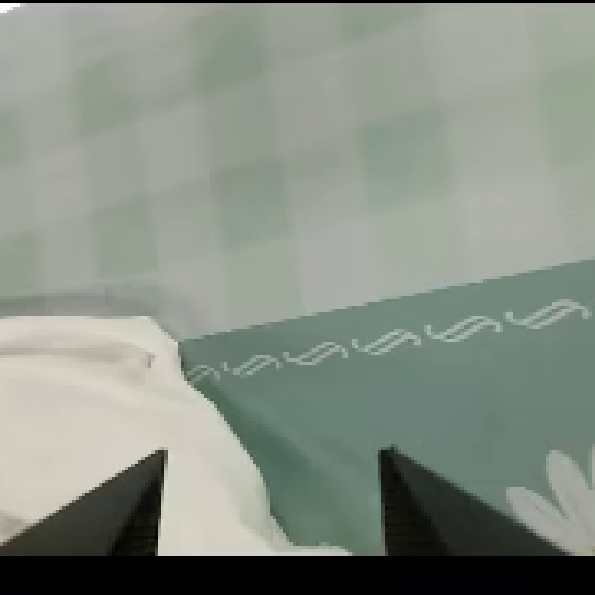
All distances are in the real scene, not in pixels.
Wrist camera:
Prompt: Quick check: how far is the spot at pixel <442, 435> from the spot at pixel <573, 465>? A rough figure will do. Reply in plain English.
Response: Taking depth into account, the spot at pixel <442, 435> and the spot at pixel <573, 465> are 6 centimetres apart.

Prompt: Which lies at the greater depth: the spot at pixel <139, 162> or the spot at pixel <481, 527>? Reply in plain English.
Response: Between the spot at pixel <139, 162> and the spot at pixel <481, 527>, the one lying at greater depth is the spot at pixel <139, 162>.

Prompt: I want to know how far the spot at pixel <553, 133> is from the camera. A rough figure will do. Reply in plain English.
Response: The depth of the spot at pixel <553, 133> is 33 centimetres.

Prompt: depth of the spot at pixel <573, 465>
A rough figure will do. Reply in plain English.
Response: Looking through the camera, the spot at pixel <573, 465> is about 32 centimetres away.

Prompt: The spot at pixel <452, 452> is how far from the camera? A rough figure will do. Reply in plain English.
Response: The camera is separated from the spot at pixel <452, 452> by 34 centimetres.

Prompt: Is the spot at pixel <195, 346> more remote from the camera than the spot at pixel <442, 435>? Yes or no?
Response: yes

